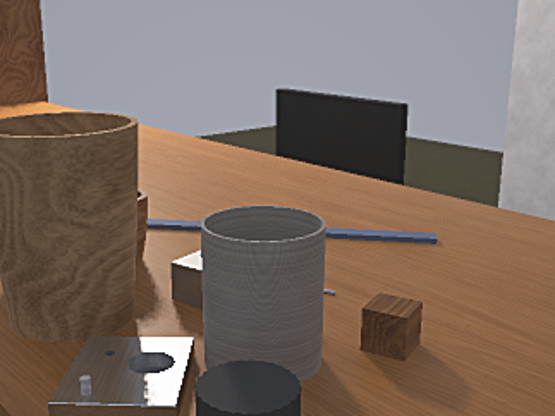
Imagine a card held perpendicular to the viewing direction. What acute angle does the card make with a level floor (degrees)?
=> 74
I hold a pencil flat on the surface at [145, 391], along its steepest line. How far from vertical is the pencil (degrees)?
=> 90
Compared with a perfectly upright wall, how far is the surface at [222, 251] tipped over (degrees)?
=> 0
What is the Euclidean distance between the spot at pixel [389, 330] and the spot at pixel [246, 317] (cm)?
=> 8.9
